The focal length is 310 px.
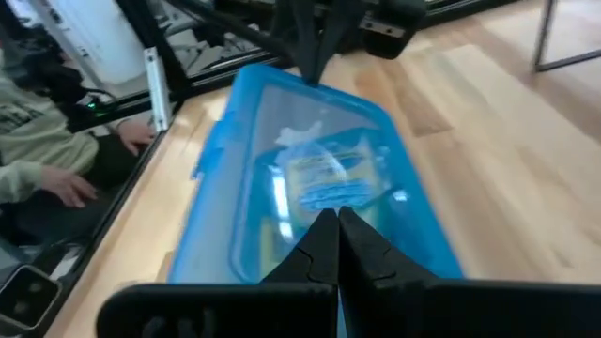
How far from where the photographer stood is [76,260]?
329 mm

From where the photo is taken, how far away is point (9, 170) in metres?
0.83

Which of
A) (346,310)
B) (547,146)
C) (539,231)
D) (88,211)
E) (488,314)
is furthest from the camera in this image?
(88,211)

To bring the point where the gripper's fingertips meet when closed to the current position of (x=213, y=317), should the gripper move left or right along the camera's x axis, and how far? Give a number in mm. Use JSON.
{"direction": "left", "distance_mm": 21}

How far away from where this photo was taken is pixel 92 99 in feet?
2.10

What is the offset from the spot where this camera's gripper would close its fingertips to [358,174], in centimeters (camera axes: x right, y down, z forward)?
(3.0, -1.5, 12.3)

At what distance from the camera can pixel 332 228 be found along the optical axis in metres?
0.09

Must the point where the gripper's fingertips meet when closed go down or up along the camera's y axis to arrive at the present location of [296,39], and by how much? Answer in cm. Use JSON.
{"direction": "up", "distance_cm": 13.1}

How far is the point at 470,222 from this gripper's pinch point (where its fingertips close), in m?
0.17

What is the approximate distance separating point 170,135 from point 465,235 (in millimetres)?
454

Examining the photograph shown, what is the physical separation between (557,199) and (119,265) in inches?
15.56

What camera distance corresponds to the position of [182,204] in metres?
0.35

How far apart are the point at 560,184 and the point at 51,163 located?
4.189ft

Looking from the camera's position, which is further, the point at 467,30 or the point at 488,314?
the point at 467,30

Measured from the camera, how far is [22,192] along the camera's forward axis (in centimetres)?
86.5

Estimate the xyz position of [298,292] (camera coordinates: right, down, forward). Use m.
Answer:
(-0.001, 0.014, 0.034)

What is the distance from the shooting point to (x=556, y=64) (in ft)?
1.11

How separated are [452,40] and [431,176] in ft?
0.95

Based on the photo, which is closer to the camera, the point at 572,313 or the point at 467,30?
the point at 572,313

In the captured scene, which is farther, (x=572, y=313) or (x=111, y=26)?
(x=111, y=26)

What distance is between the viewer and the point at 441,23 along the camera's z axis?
511 mm

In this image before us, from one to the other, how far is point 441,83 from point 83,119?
0.69m

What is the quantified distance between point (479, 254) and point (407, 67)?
31.0 centimetres

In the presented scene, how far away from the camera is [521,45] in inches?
15.38

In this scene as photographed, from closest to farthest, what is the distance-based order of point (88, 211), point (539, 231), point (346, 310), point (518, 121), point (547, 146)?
point (346, 310), point (539, 231), point (547, 146), point (518, 121), point (88, 211)

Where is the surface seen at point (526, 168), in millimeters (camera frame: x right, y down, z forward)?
(185, -1, 250)

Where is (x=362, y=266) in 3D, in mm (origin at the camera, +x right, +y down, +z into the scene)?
(12, 21, 66)
